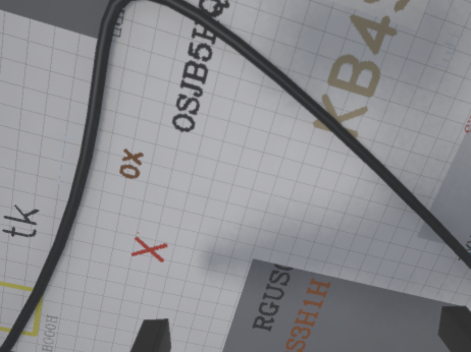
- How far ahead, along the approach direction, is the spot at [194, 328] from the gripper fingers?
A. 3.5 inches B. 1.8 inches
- B
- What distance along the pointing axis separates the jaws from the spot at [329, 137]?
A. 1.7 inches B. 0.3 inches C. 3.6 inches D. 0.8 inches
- A
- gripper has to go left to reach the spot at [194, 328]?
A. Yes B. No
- A
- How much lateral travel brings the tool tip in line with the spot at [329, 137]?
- Right by 0.6 inches
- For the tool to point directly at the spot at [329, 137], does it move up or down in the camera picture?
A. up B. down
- A
